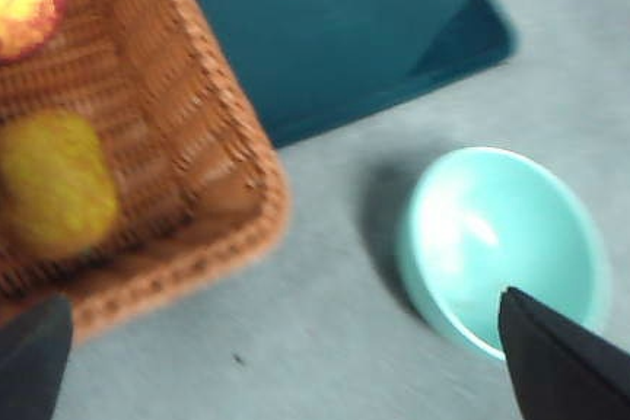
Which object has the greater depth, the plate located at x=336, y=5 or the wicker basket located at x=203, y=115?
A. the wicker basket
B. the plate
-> B
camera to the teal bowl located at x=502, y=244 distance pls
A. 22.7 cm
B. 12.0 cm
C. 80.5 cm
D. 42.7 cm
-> D
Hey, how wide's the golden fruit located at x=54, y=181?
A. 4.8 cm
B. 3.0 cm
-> A
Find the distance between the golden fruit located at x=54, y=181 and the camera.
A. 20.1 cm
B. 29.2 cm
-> B
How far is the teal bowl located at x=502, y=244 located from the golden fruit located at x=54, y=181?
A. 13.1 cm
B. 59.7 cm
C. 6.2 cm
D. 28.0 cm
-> D
